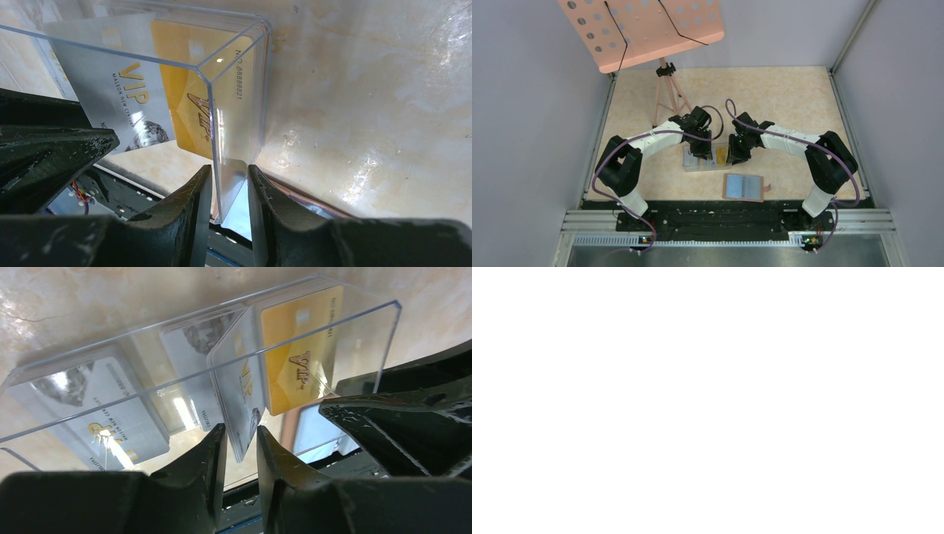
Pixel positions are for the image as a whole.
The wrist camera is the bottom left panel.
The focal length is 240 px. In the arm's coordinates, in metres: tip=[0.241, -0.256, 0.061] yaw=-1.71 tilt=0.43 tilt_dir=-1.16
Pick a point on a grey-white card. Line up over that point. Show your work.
Grey-white card: at (236, 392)
Spot straight below the gripper: (239, 431)
Offset right in the picture ≈ -0.001 m
Offset up in the picture ≈ 0.026 m
Picture right, in the arm's axes = (cos(yaw), sin(yaw)) = (cos(-1.71), sin(-1.71)) = (-0.139, -0.990)
Picture up, in the arm's axes = (-sin(yaw), cos(yaw)) = (0.990, -0.139)
Move = offset right × picture right + offset up × picture up = -0.001 × (-0.139, -0.990) + 0.026 × (0.990, -0.139) = (0.026, -0.003) m
Target = tip + move = (0.241, -0.256) + (0.026, -0.003) = (0.267, -0.259) m
Distance to move = √(0.026² + (-0.003)²) = 0.026 m
Lined up already (within 0.02 m)? 0.026 ≥ 0.02, so no
